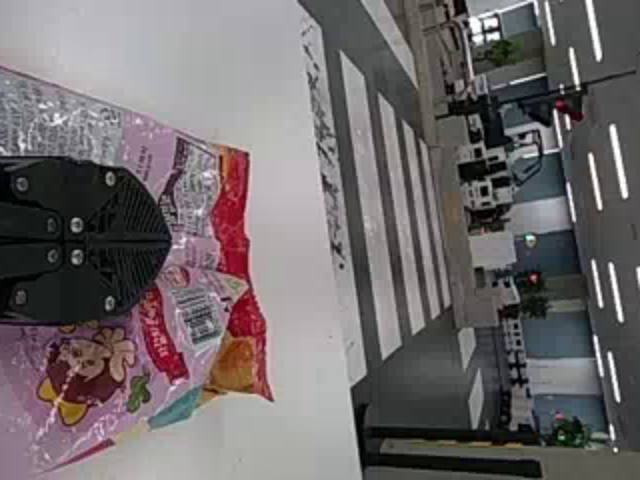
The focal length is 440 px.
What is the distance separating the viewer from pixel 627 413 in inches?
387.31

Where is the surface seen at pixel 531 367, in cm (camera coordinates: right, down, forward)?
(661.7, 399.8, 1394.7)

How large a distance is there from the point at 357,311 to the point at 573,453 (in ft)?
4.49

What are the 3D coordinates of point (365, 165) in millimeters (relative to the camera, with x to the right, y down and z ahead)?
(335, -567, 3300)

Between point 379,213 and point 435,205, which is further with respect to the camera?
point 435,205

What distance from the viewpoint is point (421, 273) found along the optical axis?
4599 millimetres

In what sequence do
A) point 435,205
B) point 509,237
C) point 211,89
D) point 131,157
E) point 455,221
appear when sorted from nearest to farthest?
point 131,157 → point 211,89 → point 435,205 → point 455,221 → point 509,237

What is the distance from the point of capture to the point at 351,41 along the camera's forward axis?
3.45 metres

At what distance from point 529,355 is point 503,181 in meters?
7.41

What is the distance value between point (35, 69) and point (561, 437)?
1097.7cm

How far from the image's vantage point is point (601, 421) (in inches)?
507.07

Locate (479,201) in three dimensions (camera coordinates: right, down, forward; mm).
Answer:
(3102, -768, 8657)

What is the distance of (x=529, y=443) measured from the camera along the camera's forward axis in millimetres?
2222

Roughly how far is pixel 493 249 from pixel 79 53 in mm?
8691

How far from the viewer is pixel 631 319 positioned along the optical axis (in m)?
8.29

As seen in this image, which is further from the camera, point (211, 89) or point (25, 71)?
point (211, 89)

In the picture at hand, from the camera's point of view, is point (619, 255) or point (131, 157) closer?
point (131, 157)

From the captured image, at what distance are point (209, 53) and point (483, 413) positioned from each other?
8201 mm

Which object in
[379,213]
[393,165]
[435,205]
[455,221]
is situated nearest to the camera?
[379,213]

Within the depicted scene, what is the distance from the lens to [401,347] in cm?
350.2

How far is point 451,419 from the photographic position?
4.89 m

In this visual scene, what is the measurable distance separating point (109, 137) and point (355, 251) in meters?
2.63

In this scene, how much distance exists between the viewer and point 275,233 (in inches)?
15.19
